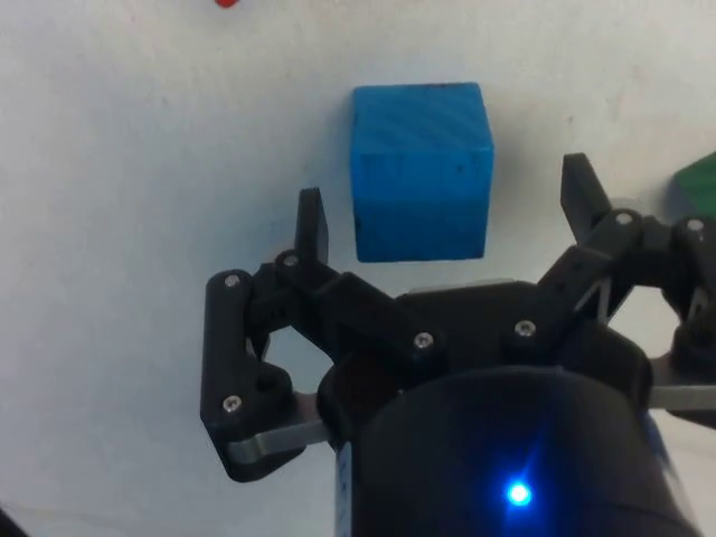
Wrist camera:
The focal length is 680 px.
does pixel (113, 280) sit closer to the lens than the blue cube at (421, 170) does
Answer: nope
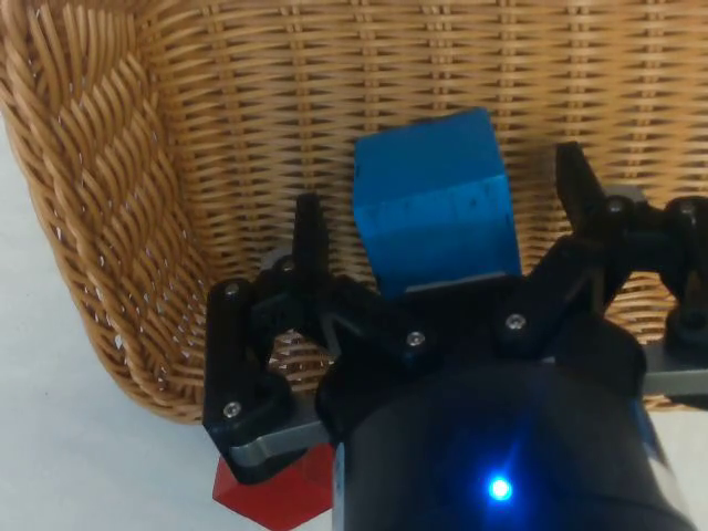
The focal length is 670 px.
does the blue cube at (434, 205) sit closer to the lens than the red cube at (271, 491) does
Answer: yep
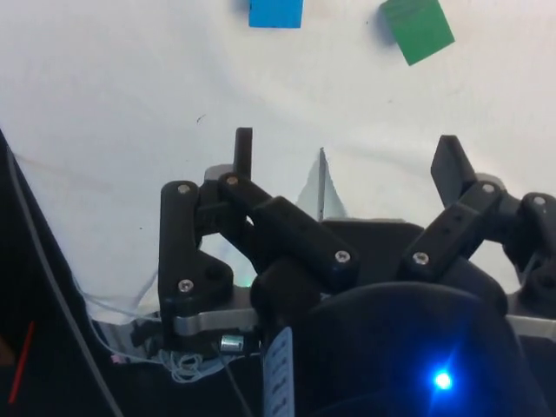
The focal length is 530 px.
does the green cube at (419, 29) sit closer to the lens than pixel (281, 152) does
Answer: yep
